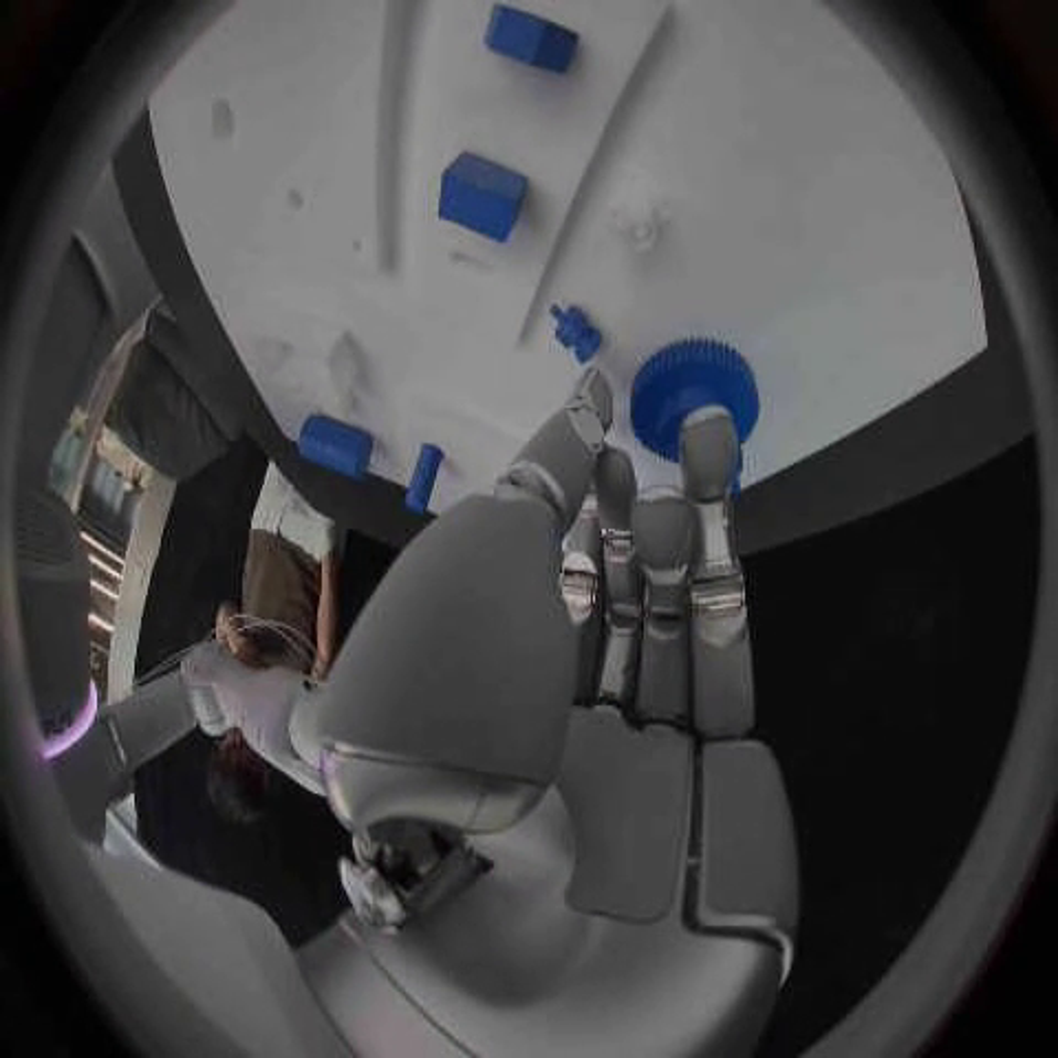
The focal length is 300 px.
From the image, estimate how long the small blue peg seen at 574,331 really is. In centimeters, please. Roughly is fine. 2 centimeters
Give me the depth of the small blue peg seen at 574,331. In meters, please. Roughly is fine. 0.11 meters
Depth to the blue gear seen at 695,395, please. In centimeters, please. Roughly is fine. 11 centimeters
